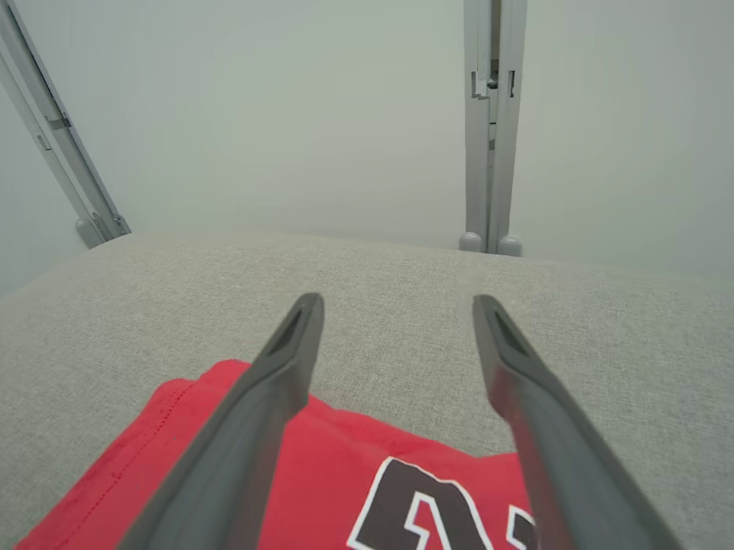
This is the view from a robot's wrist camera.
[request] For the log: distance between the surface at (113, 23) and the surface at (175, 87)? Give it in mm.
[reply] 162mm.
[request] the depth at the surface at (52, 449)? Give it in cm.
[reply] 25cm.
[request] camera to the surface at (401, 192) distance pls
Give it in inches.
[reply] 27in.
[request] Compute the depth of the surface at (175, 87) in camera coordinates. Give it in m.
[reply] 0.76m.
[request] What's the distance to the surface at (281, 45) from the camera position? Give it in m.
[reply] 0.63m.
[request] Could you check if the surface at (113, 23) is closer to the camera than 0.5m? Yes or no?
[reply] No.
